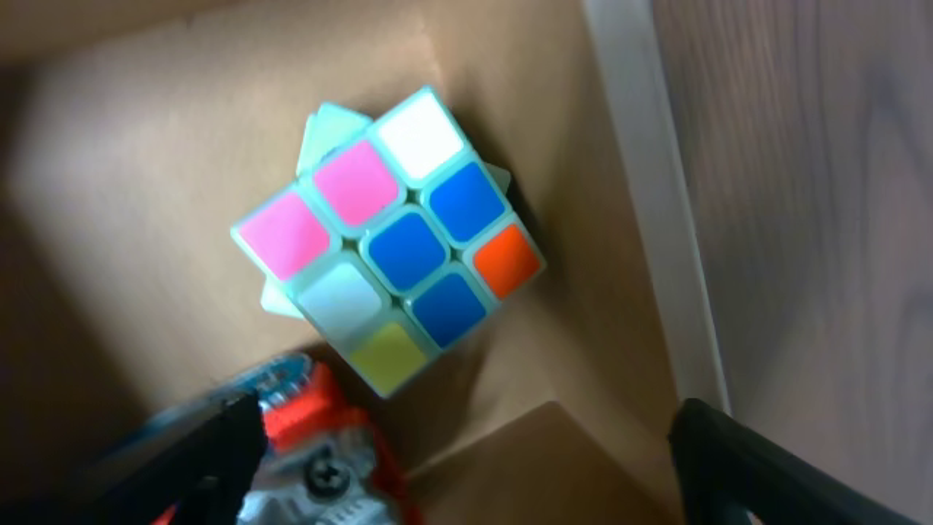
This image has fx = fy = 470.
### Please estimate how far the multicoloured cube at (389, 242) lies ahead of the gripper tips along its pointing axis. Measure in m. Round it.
0.03 m

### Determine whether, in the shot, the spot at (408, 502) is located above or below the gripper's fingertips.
below

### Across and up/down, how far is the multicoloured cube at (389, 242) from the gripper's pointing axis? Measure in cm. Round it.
2 cm to the left and 3 cm up

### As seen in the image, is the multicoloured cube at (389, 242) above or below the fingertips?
above

